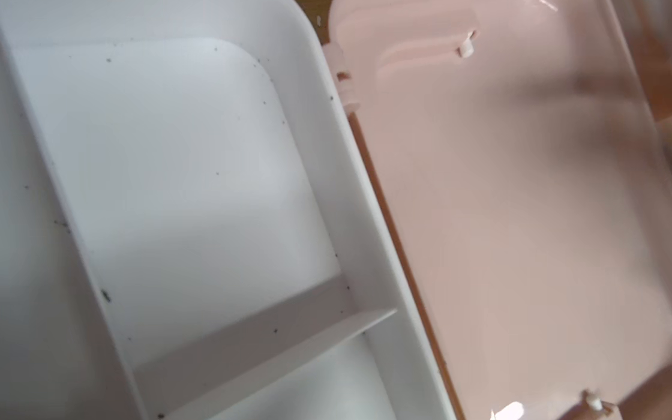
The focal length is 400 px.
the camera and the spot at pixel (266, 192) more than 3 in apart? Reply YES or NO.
YES
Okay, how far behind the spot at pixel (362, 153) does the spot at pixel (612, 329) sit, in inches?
1.9 in
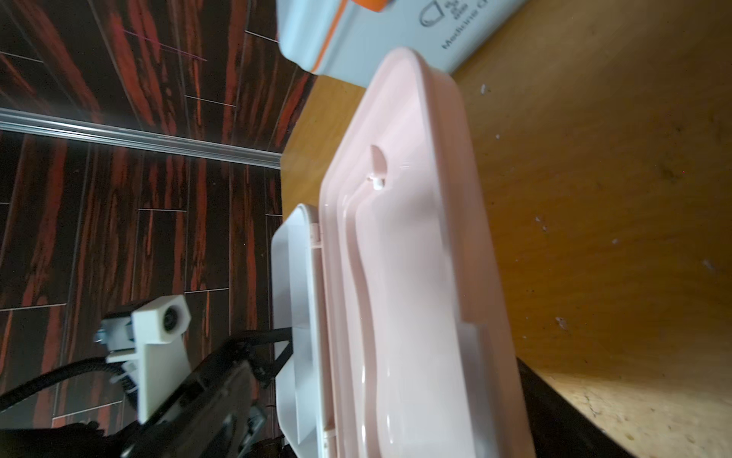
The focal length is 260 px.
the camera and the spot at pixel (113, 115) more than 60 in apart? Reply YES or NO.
NO
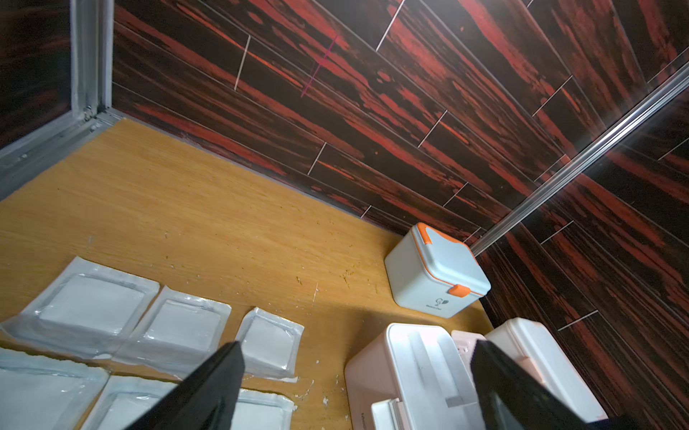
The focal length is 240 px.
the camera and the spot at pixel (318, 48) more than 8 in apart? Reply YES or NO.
YES
